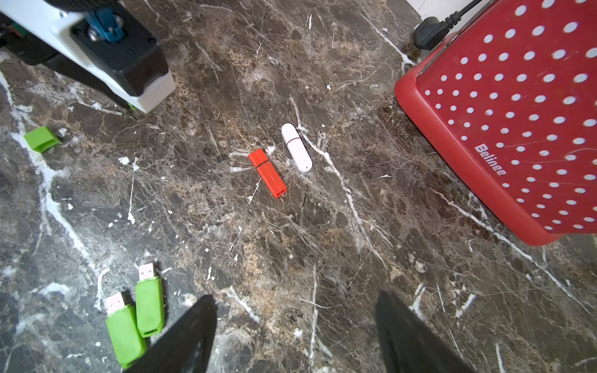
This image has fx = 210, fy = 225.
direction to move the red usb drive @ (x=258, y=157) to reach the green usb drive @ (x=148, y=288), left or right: left
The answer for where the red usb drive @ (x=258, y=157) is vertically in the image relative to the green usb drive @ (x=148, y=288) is up.
